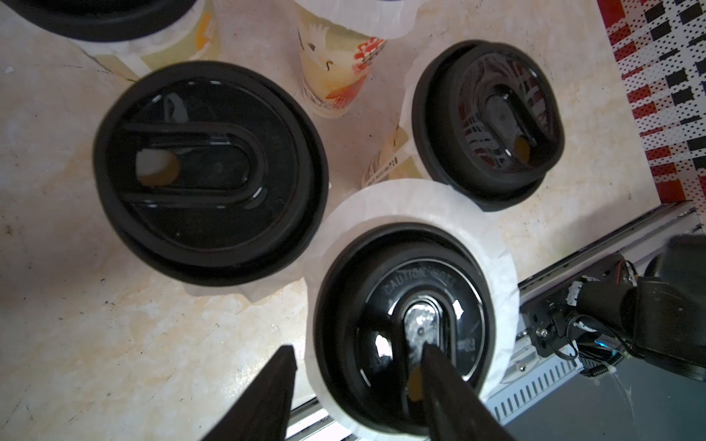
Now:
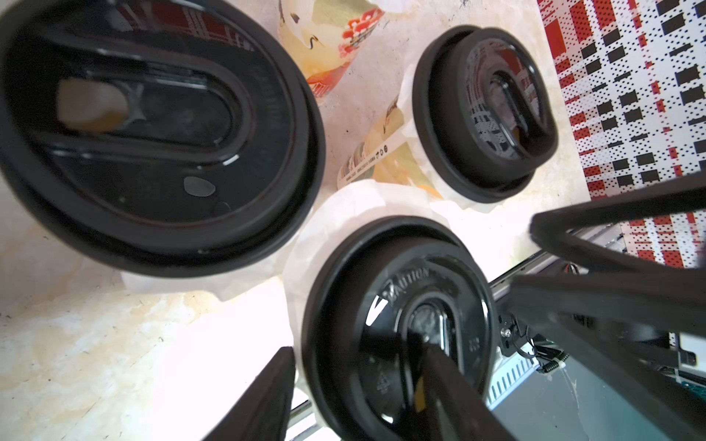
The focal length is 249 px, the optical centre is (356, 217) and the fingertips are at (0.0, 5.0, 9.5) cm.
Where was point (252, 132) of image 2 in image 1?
[265, 176]
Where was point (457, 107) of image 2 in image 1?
[450, 127]
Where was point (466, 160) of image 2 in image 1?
[463, 173]
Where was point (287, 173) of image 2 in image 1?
[293, 204]
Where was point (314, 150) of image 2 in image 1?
[318, 179]
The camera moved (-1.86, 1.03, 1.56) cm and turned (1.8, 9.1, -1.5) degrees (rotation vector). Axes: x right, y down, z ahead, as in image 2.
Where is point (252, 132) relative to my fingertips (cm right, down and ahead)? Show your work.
Same point in image 1: (265, 176)
Lens distortion: small
Corrected for the turn = (265, 176) rotated by (-1.8, -9.1, 1.5) degrees = (219, 178)
Disparity in y = 178 − 132 = 46 px
Pixels from centre = 178 − 217 = -39 px
Depth = (focal length × move down − pixels from centre × move ahead) / disparity = (249 × 1.03 − (-39) × 1.56) / 46 = (256.47 − (-60.84)) / 46 = 317.31 / 46 = 6.9 cm
Right of the camera ≈ -2.9 cm
Down from the camera ≈ -2.2 cm
Offset = (right, down, depth) − fingertips = (-2.9, -2.2, 6.9) − (0.0, 5.0, 9.5) = (-2.9, -7.2, -2.6) cm
Would the fingertips close on that exact spot? no
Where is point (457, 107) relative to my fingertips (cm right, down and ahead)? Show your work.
Same point in image 1: (450, 127)
Lens distortion: small
Corrected for the turn = (450, 127) rotated by (-1.8, -9.1, 1.5) degrees = (408, 141)
Disparity in x = 408 − 457 = -49 px
Pixels from centre = 408 − 356 = 52 px
Depth = (focal length × move right − pixels from centre × move ahead) / disparity = (249 × (-1.86) − 52 × 1.56) / (-49) = (-463.14 − 81.12) / (-49) = -544.26 / (-49) = 11.1 cm
Right of the camera ≈ 4.5 cm
Down from the camera ≈ -4.6 cm
Offset = (right, down, depth) − fingertips = (4.5, -4.6, 11.1) − (0.0, 5.0, 9.5) = (4.5, -9.6, 1.6) cm
Would the fingertips close on that exact spot? no
